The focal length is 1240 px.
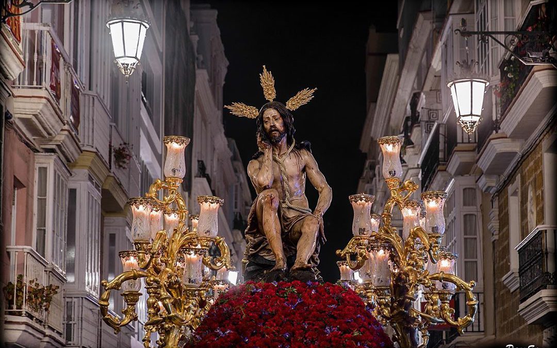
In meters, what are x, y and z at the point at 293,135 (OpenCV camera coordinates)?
(0.16, -0.42, 13.56)

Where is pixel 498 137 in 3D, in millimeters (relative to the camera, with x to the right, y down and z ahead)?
(3845, -639, 21578)

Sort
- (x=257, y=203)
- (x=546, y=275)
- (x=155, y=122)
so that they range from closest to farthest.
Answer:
(x=257, y=203) → (x=546, y=275) → (x=155, y=122)

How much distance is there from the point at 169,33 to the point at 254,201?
70.6 feet

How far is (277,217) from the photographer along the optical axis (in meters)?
12.8

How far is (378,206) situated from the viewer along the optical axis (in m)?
51.8

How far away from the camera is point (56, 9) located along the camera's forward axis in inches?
783

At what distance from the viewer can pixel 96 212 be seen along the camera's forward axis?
22422 mm

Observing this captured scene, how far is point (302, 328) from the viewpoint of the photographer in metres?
11.4

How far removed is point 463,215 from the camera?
2658 cm

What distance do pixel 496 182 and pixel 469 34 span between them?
388 inches

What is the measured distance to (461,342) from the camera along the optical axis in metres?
25.8

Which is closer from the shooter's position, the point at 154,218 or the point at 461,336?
the point at 154,218

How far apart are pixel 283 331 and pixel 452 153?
15067mm

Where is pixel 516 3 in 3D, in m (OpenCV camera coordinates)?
(4.26, -3.05, 22.14)

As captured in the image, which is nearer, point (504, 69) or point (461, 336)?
point (504, 69)

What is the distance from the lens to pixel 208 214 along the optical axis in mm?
14328

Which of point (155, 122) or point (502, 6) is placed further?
point (155, 122)

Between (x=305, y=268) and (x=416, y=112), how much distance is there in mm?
23189

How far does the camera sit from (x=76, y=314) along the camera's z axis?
20.4 metres

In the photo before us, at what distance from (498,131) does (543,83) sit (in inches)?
146

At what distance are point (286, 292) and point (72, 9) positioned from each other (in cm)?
1078

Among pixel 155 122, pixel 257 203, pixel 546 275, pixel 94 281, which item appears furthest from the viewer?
pixel 155 122
